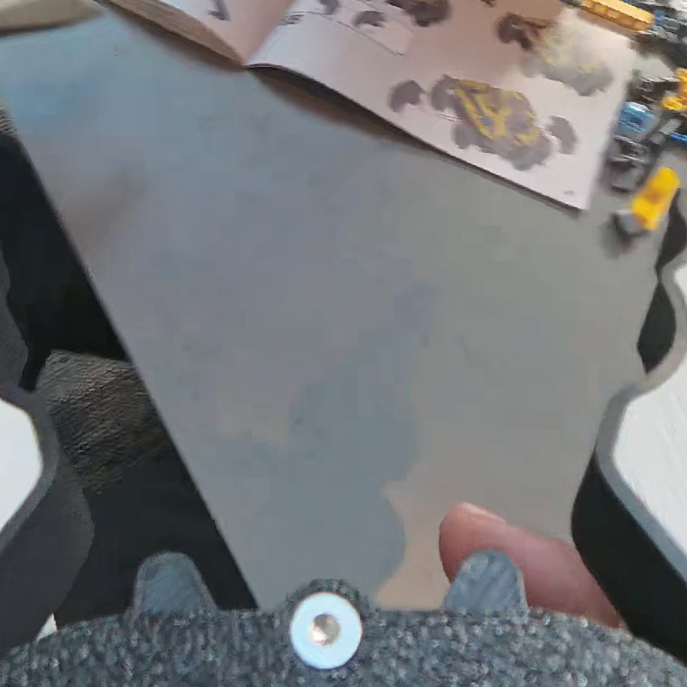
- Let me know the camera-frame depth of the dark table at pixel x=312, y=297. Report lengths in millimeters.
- Approx. 268 mm
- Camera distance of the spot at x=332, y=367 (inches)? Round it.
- Approx. 10 in
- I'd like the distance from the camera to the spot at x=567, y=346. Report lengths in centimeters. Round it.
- Approx. 28 cm
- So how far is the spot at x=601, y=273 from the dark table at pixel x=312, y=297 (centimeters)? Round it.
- Approx. 13 cm
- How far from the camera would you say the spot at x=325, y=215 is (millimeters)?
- Approx. 279 mm
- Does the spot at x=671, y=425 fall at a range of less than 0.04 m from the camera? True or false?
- False
